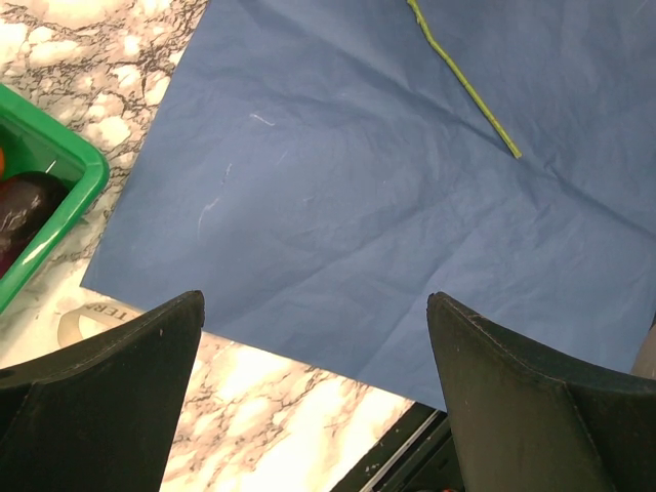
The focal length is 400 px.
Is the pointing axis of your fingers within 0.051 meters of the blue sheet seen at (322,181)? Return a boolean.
false

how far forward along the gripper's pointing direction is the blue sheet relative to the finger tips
0.194 meters

